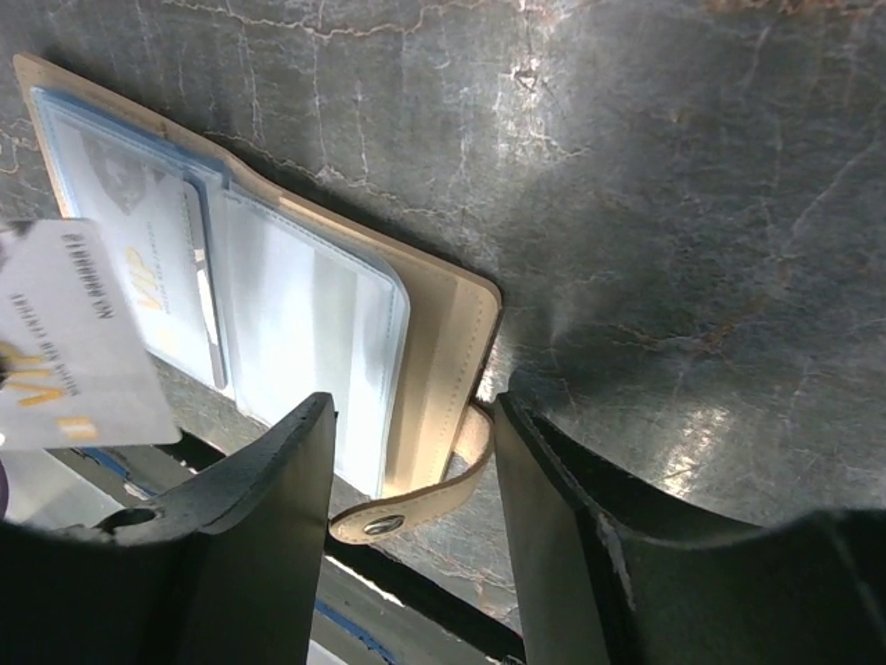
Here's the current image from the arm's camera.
does the pale credit card near (6, 284) fall within 20 cm of gripper tips
(Y/N)
Y

